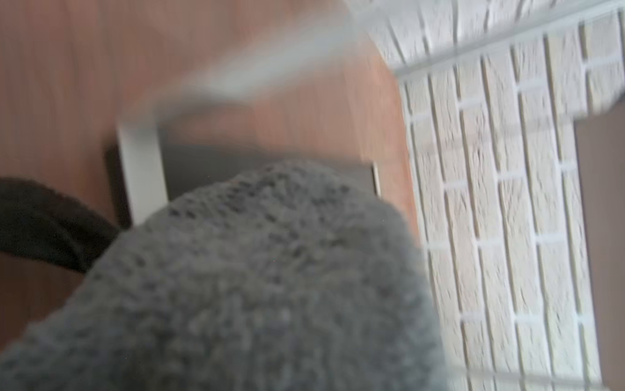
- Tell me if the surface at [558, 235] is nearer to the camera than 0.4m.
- no
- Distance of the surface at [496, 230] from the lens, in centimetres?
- Depth: 67.8cm.
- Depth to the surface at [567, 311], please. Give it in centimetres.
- Roughly 64.6cm from the viewpoint.
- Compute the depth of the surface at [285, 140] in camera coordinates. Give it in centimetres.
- Maybe 19.5cm.
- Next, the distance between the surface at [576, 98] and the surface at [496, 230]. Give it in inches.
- Around 9.6in.
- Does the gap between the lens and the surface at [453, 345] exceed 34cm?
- yes
